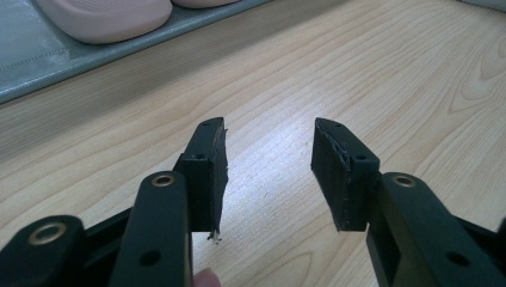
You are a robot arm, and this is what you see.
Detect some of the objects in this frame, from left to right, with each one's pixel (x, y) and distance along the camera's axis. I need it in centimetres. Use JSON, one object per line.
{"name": "gray fabric object", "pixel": [35, 54], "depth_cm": 19.4}
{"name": "pink shoe", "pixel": [94, 22], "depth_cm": 18.3}

